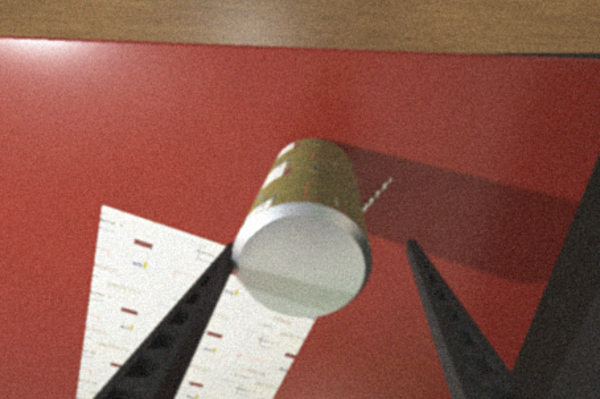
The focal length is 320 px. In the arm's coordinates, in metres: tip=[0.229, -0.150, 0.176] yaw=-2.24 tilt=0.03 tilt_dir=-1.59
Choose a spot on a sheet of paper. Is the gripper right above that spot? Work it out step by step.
Sheet of paper: at (229, 348)
Going straight down, the gripper lands at: (325, 176)
Offset right in the picture ≈ -0.110 m
Offset up in the picture ≈ -0.193 m
Picture right, in the arm's axes = (cos(yaw), sin(yaw)) = (cos(-2.24), sin(-2.24)) = (-0.620, -0.784)
Picture up, in the arm's axes = (-sin(yaw), cos(yaw)) = (0.784, -0.620)
Move = offset right × picture right + offset up × picture up = -0.110 × (-0.620, -0.784) + (-0.193) × (0.784, -0.620) = (-0.083, 0.206) m
New position = tip + move = (0.229, -0.150) + (-0.083, 0.206) = (0.146, 0.056) m
Distance to move = √((-0.083)² + 0.206²) = 0.222 m
Lined up (within 0.02 m)? 0.222 ≥ 0.02, so no
